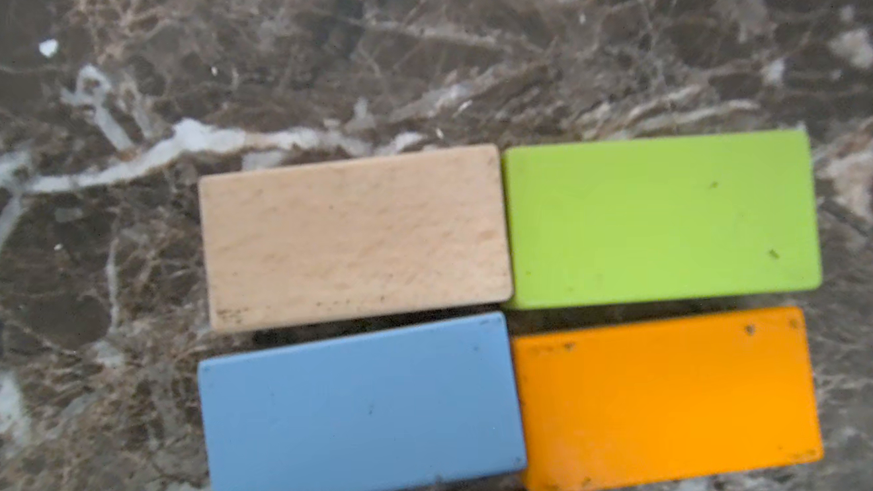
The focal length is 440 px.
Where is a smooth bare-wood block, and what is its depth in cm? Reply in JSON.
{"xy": [374, 236], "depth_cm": 8.7}
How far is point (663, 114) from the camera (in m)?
0.102
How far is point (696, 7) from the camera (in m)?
0.103
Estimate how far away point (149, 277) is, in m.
0.101
